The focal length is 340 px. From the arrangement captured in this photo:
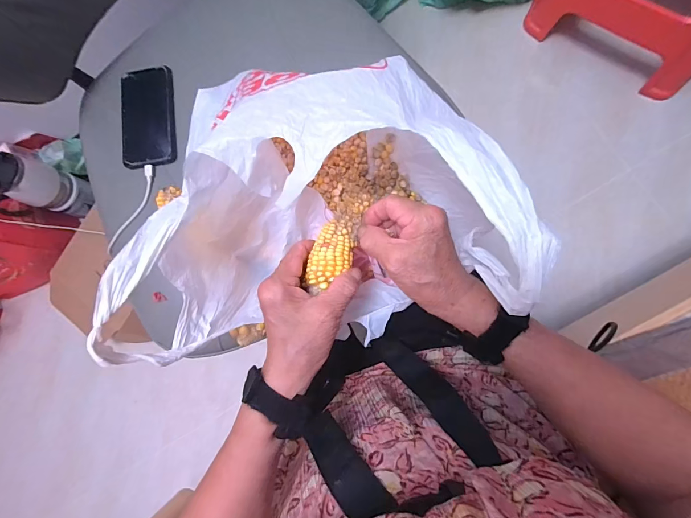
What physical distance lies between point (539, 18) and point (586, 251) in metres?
0.537

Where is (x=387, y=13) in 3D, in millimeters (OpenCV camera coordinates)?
(106, -623, 870)

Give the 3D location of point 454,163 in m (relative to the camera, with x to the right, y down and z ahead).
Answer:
(0.068, -0.060, 0.214)

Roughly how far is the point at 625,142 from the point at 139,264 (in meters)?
0.965

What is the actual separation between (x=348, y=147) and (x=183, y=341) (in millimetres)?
256

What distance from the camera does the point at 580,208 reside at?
778 millimetres

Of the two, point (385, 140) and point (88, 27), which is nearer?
point (385, 140)

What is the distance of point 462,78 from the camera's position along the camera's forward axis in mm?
847

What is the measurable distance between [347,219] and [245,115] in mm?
124

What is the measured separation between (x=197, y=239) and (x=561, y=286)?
2.512 feet

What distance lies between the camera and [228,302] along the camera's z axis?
0.341 meters

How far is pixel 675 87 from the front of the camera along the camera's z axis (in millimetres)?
739

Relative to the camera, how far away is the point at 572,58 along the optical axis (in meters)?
0.784

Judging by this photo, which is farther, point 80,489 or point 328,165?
point 80,489

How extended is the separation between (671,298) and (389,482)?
1.552ft

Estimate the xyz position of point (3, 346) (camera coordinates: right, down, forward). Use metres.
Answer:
(-0.983, 0.253, 0.984)

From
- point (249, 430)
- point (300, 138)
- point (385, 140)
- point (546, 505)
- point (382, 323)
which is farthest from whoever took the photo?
point (385, 140)

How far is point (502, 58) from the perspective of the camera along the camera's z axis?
82.6cm

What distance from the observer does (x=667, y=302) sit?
0.458 m

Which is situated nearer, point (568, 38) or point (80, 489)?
point (568, 38)

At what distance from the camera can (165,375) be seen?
2.909 ft

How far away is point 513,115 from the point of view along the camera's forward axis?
810 millimetres

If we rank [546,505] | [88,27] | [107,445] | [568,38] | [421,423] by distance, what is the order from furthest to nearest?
[107,445], [568,38], [88,27], [421,423], [546,505]
